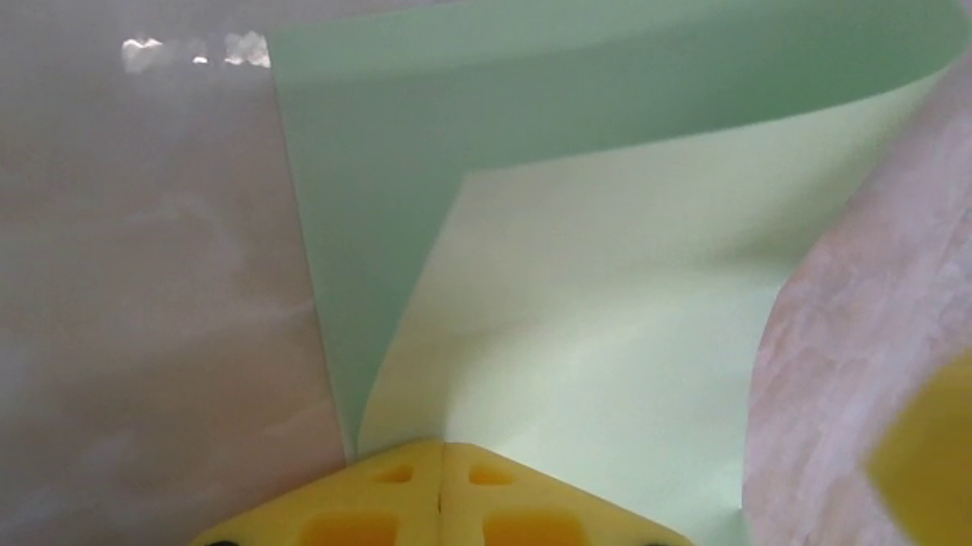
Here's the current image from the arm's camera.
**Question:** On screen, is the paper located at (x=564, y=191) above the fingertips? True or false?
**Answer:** true

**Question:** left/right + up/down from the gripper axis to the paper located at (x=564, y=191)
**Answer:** 1.7 cm to the right, 3.8 cm up

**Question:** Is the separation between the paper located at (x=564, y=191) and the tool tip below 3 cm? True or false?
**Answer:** false

